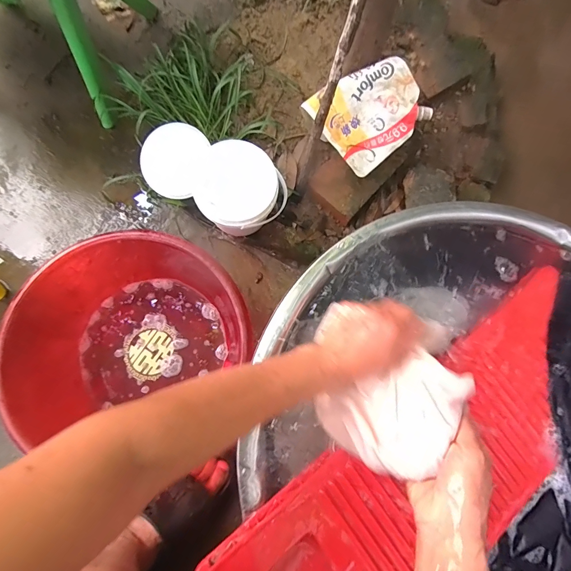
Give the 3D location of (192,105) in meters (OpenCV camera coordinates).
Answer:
(-0.166, -0.322, 0.607)

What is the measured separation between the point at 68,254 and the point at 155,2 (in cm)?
65.9

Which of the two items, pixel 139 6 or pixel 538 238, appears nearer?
pixel 538 238

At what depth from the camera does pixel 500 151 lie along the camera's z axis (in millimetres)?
676

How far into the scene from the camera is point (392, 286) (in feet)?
1.55

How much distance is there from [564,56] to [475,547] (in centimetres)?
127.5

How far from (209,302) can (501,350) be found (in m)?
0.47

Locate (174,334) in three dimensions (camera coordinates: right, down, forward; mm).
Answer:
(-199, 89, 610)

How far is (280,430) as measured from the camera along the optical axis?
0.43 meters

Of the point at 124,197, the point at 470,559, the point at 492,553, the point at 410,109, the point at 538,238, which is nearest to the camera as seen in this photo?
the point at 470,559

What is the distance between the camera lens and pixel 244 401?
30.0 centimetres

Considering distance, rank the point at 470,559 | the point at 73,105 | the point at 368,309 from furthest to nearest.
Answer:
1. the point at 73,105
2. the point at 368,309
3. the point at 470,559

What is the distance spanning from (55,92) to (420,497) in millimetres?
968

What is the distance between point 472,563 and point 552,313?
383 millimetres

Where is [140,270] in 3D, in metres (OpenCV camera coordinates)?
(-0.273, -0.028, 0.639)

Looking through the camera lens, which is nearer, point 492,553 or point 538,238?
point 492,553

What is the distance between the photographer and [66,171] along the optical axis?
2.224 ft

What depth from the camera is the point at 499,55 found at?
82.0 cm

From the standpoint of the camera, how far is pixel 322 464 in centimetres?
41.1

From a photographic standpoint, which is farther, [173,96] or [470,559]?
[173,96]

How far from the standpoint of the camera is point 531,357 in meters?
0.48

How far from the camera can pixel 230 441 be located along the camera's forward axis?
300 millimetres

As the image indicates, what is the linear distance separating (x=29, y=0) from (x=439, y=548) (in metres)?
1.23
